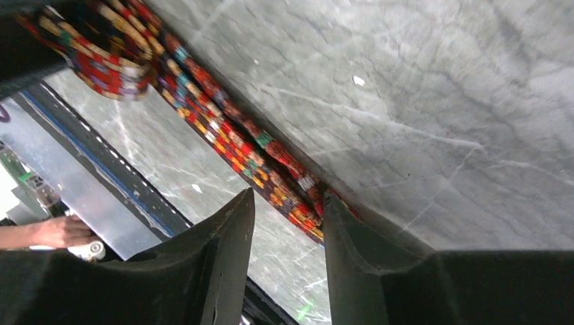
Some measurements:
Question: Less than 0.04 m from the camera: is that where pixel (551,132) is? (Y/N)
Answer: N.

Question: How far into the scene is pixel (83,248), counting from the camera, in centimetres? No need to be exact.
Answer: 83

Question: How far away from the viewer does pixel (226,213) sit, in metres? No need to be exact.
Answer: 0.11

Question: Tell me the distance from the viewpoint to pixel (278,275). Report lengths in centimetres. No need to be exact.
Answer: 27

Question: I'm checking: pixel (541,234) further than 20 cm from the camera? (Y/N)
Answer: N.

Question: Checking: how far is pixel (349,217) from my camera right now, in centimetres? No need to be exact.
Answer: 10

